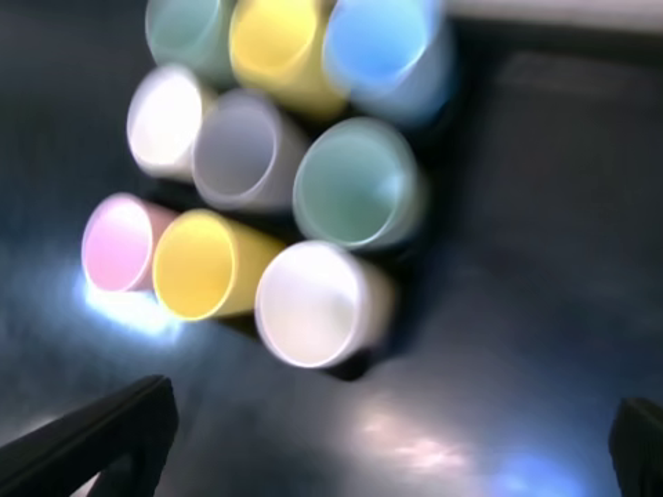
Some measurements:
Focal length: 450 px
Q1. how far left-right is the yellow cup near (x=216, y=254) relative to the hand
Tell me briefly.
A1. 141mm to the left, approximately.

Q2. How far from the tips of my gripper is the pink cup near (x=129, y=221)? Tell me briefly.
A2. approx 339mm

Q3. Forward gap along the tool axis between gripper tips and the yellow cup near (x=216, y=254)? Tell me briefly.
A3. Close to 230mm.

